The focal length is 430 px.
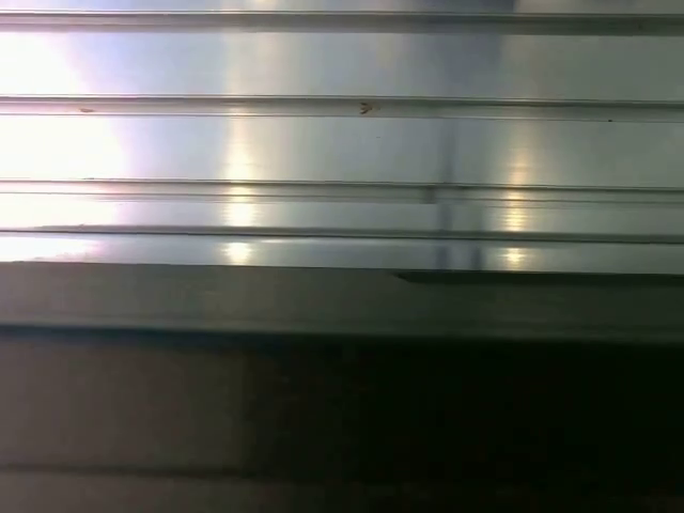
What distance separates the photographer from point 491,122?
213 millimetres

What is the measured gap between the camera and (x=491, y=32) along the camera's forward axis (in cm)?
19.7

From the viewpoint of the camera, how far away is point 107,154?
0.707 feet

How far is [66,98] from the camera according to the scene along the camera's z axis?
20.4cm

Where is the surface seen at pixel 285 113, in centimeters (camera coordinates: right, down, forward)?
(-2.7, -7.5, 21.6)

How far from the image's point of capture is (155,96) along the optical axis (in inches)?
7.96

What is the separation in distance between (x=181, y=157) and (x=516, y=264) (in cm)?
18.4

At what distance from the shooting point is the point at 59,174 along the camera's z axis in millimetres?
220

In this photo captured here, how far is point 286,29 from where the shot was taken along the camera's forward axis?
0.198m

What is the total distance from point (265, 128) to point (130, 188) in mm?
79

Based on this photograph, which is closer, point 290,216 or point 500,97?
point 500,97

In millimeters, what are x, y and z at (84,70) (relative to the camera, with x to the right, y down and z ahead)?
(-122, -92, 201)

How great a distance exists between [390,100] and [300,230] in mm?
79

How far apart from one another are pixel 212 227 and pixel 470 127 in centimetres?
14.3

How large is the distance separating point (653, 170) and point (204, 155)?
0.231 m

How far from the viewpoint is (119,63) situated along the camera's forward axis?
20.1cm

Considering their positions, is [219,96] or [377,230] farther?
[377,230]

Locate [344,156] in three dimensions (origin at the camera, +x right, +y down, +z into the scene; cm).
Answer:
(0.3, -5.3, 21.6)

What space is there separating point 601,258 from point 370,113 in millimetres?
143

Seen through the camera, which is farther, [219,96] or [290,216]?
[290,216]

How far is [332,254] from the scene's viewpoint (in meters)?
0.225
